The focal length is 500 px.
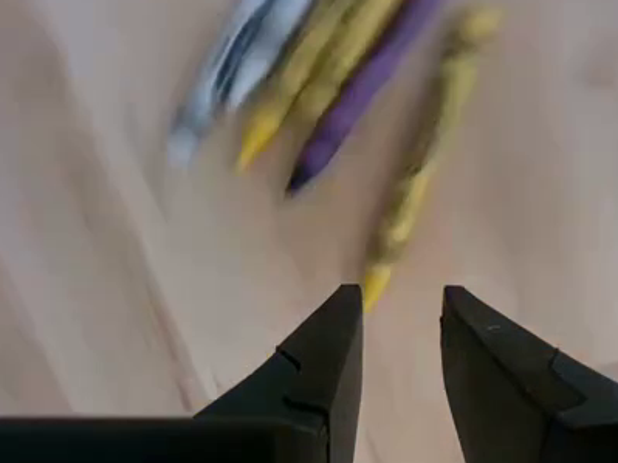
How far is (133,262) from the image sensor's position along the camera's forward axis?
0.529ft

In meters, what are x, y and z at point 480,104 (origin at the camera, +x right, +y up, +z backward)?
(0.049, 0.036, -0.139)

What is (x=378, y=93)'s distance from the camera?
0.467 feet

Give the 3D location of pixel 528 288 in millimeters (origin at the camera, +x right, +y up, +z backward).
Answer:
(68, -18, -148)

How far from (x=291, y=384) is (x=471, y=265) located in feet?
0.325

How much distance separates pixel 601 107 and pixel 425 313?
8.0cm

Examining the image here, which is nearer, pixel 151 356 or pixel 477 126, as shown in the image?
pixel 477 126

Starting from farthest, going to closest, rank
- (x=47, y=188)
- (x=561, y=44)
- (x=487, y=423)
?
1. (x=47, y=188)
2. (x=561, y=44)
3. (x=487, y=423)

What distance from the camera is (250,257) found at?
157 millimetres

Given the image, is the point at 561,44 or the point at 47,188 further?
the point at 47,188

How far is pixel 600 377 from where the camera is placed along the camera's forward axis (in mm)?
65

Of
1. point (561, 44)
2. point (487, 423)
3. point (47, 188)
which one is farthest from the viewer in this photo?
point (47, 188)

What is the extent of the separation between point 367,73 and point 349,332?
8.2cm

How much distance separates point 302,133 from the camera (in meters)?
0.147

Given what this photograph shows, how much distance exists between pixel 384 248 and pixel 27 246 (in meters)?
0.110

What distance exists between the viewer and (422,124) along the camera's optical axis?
5.58 inches

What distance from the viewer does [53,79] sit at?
152 millimetres

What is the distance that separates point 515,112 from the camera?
0.139 metres

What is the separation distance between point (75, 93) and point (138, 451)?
0.463ft

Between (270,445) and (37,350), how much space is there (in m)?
0.163

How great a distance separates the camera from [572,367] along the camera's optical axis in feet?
0.220

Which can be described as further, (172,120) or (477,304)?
(172,120)

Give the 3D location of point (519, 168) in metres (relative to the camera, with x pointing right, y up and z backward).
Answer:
(0.062, 0.019, -0.142)
